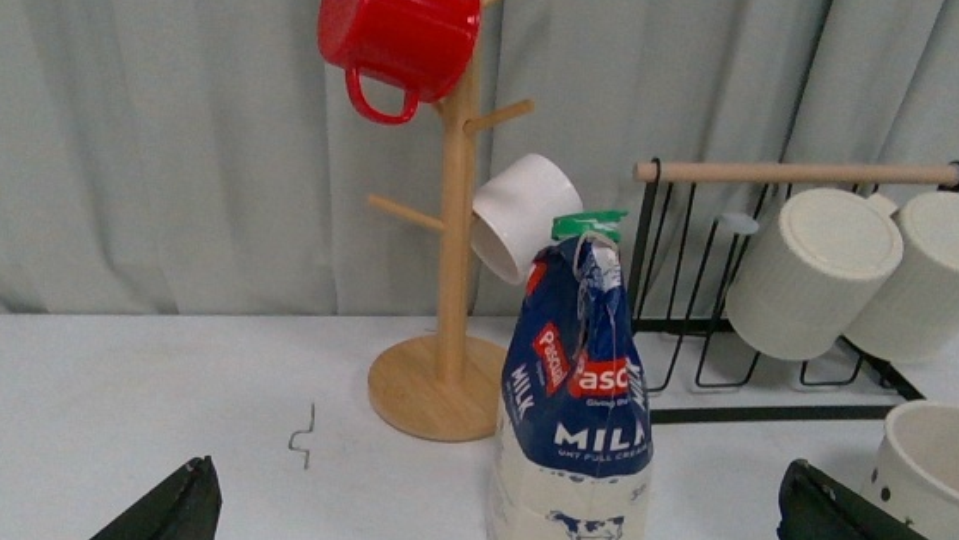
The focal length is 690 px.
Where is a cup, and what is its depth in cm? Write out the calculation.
Pixel: (399, 18)
Edge pixels: (319, 14), (466, 61)
Span in pixels = sqrt((466 - 319)^2 + (61 - 14)^2) = 154 px
Physical span: about 8.8 cm
Depth = focal length * physical span / span in pixels = 690 * 8.8 / 154 = 39.4 cm
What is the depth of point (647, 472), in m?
0.318
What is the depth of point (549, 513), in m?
0.328
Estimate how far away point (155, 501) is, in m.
0.086
